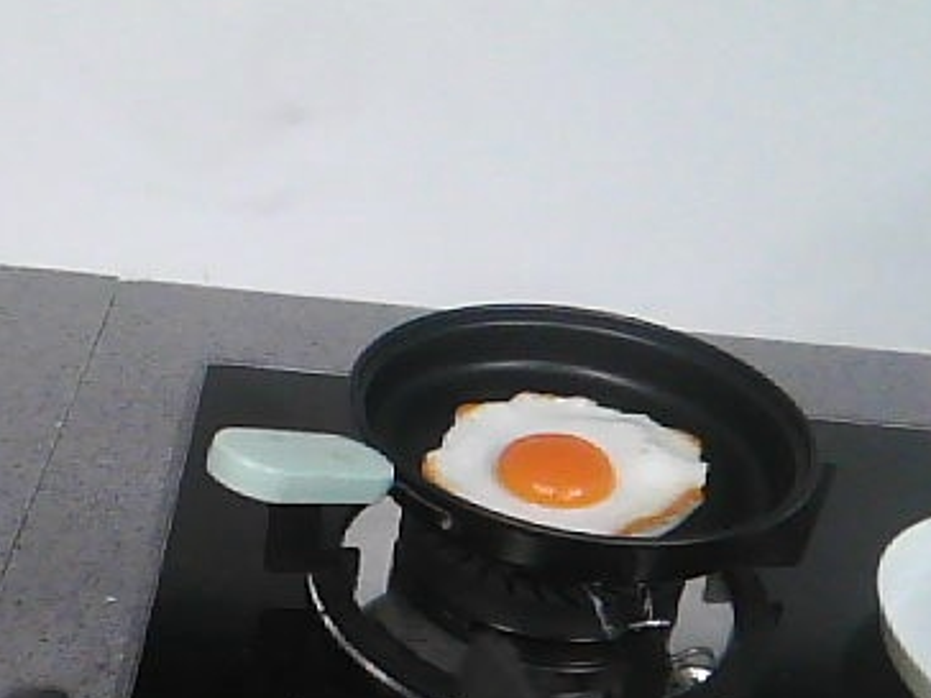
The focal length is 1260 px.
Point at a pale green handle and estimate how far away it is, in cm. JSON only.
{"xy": [269, 466], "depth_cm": 34.7}
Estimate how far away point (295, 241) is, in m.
0.700
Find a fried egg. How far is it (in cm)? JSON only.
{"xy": [558, 461], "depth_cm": 44.2}
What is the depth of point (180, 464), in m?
0.564
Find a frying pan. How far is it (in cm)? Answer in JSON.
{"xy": [446, 359], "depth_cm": 50.2}
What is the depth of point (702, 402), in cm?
48.6
